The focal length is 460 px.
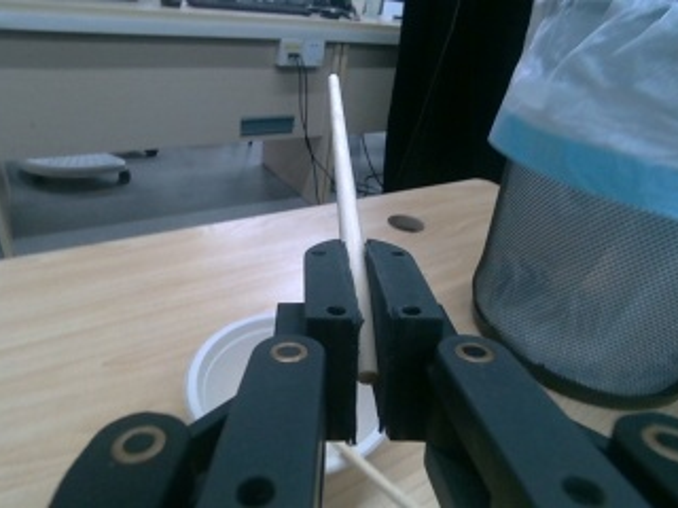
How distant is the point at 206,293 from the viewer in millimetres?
419

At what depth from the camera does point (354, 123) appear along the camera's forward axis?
1861mm

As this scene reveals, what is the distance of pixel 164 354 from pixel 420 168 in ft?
4.72

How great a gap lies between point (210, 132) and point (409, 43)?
0.71m

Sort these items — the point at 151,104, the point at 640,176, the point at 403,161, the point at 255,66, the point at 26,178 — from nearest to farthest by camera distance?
the point at 640,176, the point at 151,104, the point at 255,66, the point at 403,161, the point at 26,178

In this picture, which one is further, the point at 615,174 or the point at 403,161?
the point at 403,161

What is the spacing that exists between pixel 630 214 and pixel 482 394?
0.946ft

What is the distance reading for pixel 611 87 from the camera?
25.4 cm

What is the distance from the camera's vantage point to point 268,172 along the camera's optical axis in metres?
2.26

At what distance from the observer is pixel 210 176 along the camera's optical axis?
2.12 metres

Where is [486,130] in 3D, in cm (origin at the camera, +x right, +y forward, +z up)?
(49.0, 157.7, 41.6)

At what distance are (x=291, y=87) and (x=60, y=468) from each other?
1538mm

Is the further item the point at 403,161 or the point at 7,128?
the point at 403,161

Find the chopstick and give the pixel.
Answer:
(346, 200)

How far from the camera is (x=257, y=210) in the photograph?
1871 mm

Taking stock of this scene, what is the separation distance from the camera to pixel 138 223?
1656 mm

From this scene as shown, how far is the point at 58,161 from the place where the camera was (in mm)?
1726

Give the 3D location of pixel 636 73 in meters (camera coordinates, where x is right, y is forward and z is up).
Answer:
(0.153, 0.247, 0.094)
